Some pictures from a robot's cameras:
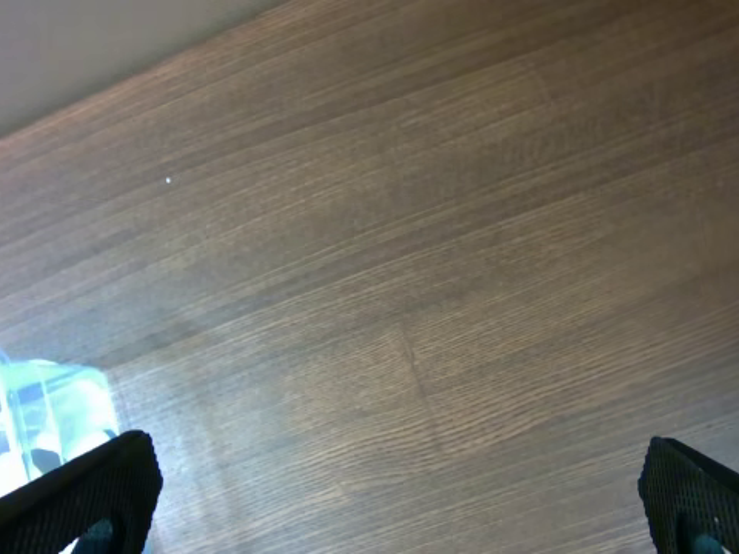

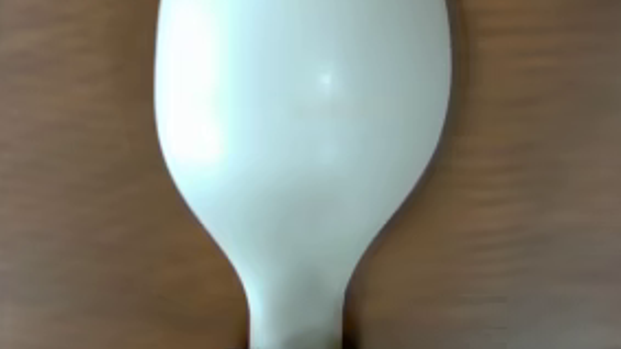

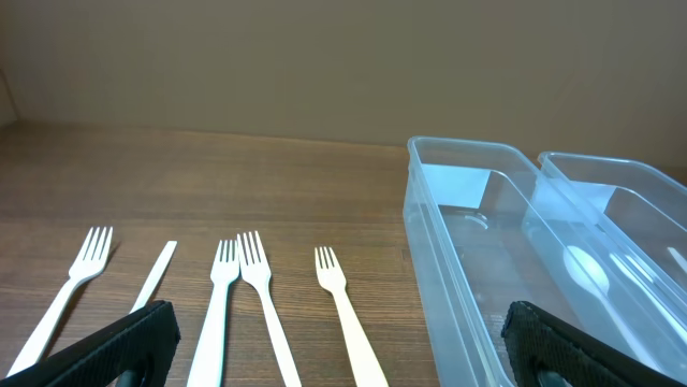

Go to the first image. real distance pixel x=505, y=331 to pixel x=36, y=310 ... 37 cm
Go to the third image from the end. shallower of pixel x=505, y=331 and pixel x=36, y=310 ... pixel x=505, y=331
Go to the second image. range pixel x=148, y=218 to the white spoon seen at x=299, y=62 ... 3 cm
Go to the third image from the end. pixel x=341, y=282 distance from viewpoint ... 37 cm
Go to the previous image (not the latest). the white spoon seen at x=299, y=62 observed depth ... 8 cm
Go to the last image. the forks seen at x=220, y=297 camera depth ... 31 cm
